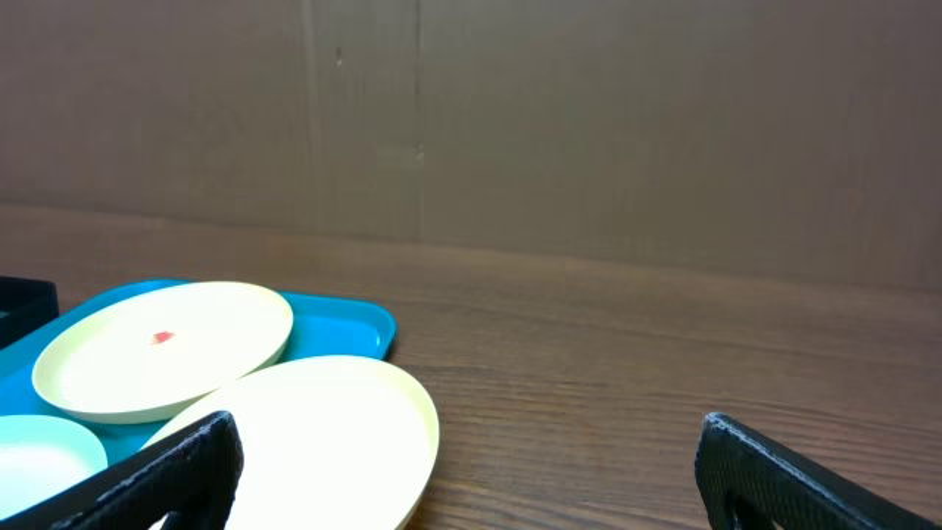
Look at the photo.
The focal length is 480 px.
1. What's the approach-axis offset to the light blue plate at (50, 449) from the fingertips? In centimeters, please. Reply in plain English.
It's 15.7 centimetres.
